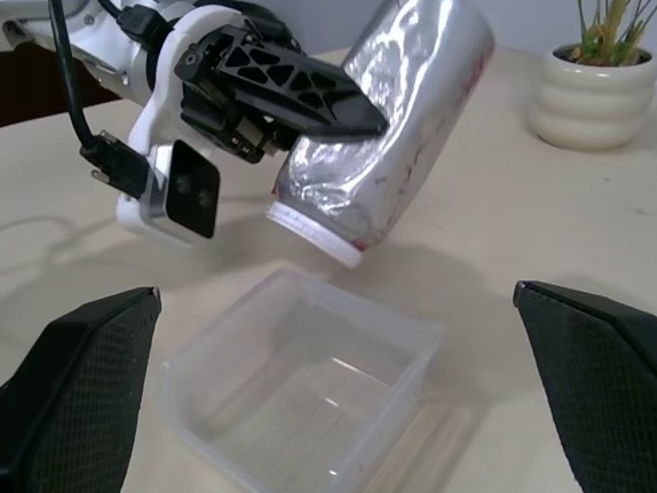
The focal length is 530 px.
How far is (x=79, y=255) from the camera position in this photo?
0.391 meters

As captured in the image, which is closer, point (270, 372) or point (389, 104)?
point (389, 104)

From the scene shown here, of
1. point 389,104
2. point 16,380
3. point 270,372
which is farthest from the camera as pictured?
point 270,372

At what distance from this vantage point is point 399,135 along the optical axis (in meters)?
0.218

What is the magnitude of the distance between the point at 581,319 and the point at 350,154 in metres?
0.148

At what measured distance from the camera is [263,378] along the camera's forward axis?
301 millimetres

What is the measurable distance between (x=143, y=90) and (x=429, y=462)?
0.237 metres

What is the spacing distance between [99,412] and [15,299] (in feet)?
1.116

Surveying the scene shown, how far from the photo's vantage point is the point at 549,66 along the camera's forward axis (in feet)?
1.644

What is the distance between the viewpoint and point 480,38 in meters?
0.226

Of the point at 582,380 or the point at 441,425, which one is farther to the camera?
the point at 441,425

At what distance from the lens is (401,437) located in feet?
0.868

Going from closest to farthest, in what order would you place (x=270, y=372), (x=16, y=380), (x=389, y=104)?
1. (x=16, y=380)
2. (x=389, y=104)
3. (x=270, y=372)

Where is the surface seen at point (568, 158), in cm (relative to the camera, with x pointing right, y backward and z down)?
(22.6, -50.8, -8.3)

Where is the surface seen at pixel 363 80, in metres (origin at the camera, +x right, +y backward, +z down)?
(0.014, -0.221, -0.069)

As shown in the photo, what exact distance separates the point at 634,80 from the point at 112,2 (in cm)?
44.1

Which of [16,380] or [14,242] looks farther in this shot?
[14,242]

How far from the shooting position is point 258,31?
0.238m

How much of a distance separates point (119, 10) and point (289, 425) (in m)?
0.229

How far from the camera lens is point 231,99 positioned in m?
0.245

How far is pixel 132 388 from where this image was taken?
87mm

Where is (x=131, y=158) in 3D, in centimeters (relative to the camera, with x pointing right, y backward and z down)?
(-8.6, -22.6, -3.9)

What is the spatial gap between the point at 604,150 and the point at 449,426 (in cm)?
36.9
